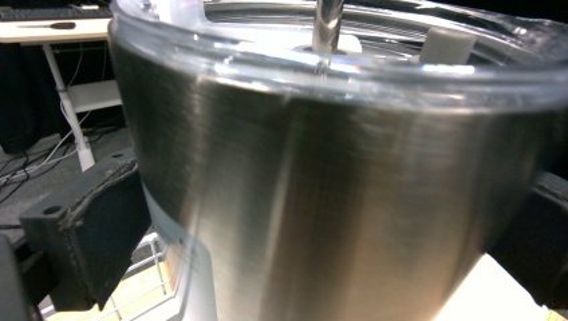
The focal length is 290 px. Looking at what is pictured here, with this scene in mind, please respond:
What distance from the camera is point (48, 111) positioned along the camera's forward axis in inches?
67.06

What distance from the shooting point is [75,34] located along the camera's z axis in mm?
1100

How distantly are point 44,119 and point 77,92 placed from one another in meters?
0.393

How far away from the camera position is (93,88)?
1.568 metres

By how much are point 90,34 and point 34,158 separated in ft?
3.265

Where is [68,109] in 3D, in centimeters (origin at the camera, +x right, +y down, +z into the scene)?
(-113.1, -27.3, 151.5)

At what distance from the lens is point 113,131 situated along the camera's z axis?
1.871m

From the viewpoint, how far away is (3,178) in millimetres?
1521

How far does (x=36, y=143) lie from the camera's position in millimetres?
1749

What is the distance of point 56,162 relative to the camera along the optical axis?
5.474 ft

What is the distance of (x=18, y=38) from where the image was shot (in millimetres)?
1029

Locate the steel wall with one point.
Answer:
[322,174]

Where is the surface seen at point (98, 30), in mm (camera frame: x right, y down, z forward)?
(-749, -528, 1163)
